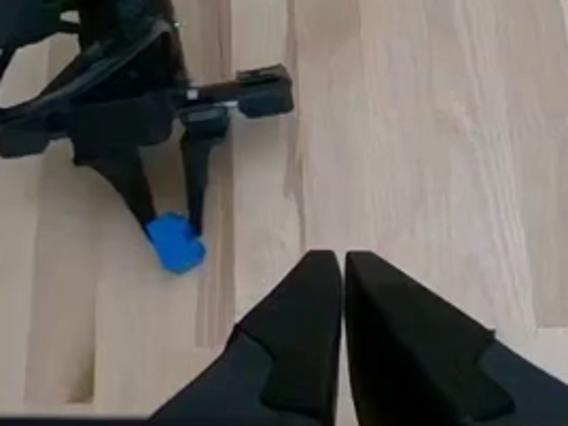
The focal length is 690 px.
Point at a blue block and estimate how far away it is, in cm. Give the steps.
Location: (181, 253)
Opposite edges: (163, 217), (190, 270)
Size in the image = √((190 − 163)² + (270 − 217)²) = 59 px
Actual size ≈ 3.9 cm
Distance = focal length × actual size / size in the image = 690 × 3.9 / 59 = 45.6 cm
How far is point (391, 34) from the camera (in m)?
0.489
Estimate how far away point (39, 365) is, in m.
0.449
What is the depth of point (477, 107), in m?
0.466
